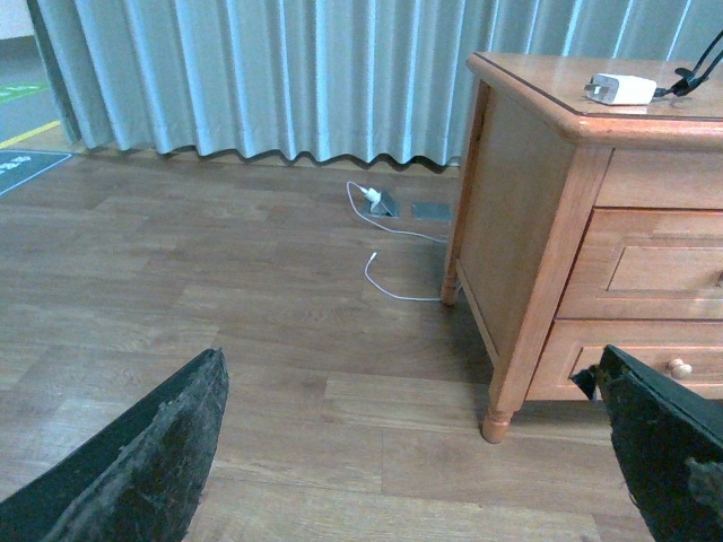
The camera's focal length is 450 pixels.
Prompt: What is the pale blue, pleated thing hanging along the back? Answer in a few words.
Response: A curtain

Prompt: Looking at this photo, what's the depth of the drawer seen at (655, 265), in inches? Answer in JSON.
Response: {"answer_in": 20.1}

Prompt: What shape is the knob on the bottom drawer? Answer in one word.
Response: Round

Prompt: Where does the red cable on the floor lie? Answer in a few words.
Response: The floor cables are white, not red

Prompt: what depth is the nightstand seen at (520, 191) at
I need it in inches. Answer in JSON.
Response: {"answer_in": 22.5}

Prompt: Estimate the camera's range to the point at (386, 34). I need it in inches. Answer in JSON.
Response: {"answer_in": 58.6}

